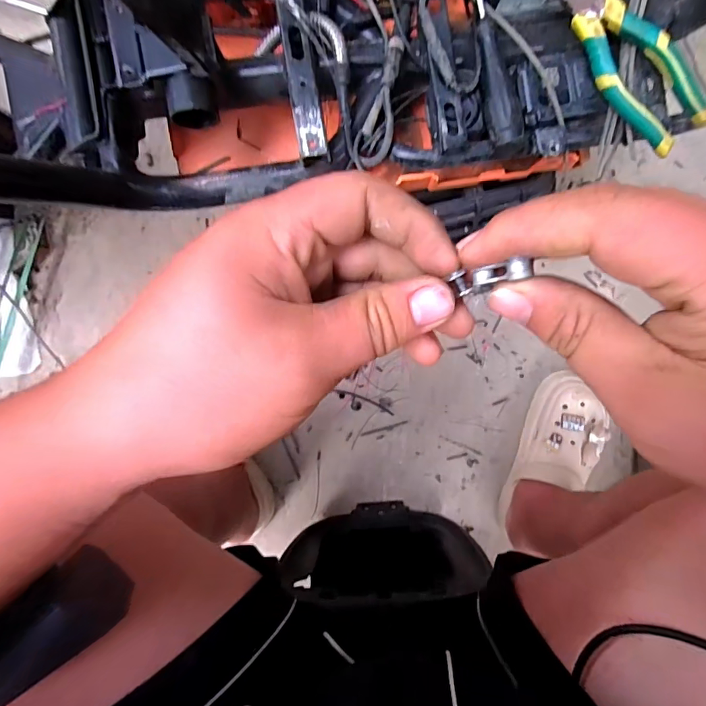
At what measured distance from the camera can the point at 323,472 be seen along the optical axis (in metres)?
0.71

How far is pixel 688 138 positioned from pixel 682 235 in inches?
29.68

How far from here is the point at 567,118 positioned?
0.37 meters

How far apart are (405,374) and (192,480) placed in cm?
34.3

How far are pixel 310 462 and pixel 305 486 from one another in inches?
1.50

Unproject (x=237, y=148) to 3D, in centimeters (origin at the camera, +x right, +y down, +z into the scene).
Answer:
(-11.6, -21.1, 46.7)

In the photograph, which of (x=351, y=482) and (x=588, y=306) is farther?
(x=351, y=482)

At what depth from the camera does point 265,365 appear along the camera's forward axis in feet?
0.45

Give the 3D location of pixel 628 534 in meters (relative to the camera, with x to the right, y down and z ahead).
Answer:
(0.197, 0.129, 0.309)

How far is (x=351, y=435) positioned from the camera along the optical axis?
705 mm

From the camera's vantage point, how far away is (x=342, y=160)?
1.333ft

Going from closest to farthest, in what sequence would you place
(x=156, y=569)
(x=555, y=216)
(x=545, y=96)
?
1. (x=555, y=216)
2. (x=156, y=569)
3. (x=545, y=96)

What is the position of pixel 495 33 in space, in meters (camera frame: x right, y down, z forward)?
(0.123, -0.275, 0.362)

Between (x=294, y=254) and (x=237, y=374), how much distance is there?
1.63 inches

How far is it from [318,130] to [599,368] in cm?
32.4

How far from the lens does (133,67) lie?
1.186ft

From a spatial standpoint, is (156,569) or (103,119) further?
(103,119)

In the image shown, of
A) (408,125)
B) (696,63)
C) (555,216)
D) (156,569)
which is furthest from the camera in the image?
(696,63)

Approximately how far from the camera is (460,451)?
699 mm

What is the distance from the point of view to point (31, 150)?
0.41m

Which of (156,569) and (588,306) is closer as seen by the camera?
(588,306)

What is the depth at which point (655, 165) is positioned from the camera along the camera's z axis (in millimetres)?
634
